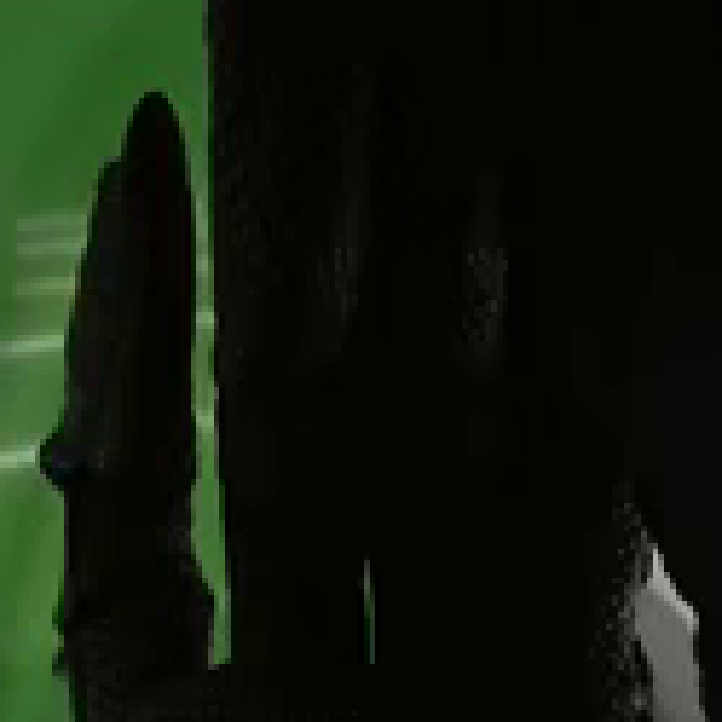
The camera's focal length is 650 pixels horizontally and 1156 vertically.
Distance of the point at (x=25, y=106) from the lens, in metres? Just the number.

1.081

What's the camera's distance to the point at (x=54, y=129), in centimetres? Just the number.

110.2

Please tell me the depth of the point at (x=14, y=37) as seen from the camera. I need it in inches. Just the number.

41.5

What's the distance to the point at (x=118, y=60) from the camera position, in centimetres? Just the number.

111.1

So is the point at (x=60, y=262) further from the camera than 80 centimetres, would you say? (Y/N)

Y

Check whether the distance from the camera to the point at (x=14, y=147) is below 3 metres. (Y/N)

Y

